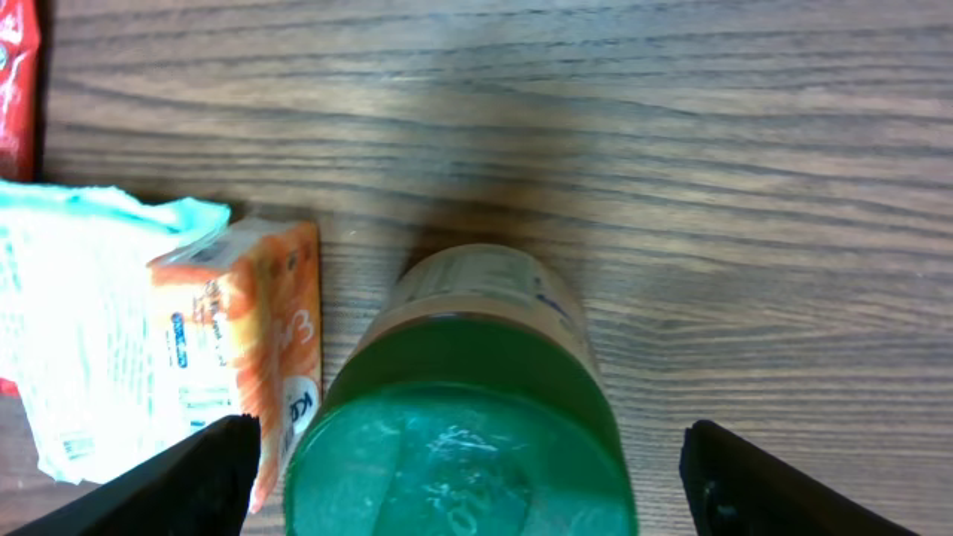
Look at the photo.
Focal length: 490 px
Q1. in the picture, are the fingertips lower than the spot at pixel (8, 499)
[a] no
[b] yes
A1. [a]

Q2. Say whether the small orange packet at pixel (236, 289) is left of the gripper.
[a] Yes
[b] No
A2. [a]

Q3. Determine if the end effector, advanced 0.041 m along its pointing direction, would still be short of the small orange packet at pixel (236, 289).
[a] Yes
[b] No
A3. [b]

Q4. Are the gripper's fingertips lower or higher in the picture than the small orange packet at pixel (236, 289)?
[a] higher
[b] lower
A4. [b]

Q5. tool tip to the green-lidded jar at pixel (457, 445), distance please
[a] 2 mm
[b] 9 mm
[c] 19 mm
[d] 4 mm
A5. [c]

